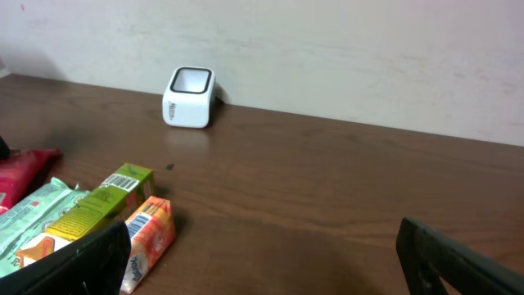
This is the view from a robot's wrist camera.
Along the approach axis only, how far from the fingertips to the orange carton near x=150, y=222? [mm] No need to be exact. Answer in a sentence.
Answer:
The orange carton near x=150, y=222 is 118mm ahead.
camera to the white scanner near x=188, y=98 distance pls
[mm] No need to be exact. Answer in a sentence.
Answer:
The camera is 485mm from the white scanner near x=188, y=98.
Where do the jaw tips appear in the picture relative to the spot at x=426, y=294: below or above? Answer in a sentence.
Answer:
In the picture, the jaw tips are above the spot at x=426, y=294.
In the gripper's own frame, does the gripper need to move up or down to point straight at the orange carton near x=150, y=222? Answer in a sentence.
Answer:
In the end effector's frame, the vertical direction toward the orange carton near x=150, y=222 is down.
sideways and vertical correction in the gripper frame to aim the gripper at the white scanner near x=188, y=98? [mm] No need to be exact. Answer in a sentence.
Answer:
The in-plane displacement from the gripper axis to the white scanner near x=188, y=98 amounts to 132mm left and 51mm down.
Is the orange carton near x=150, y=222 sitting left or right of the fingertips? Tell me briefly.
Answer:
Left, I think.
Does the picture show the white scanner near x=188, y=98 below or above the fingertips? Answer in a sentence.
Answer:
The white scanner near x=188, y=98 appears above the fingertips in the picture.
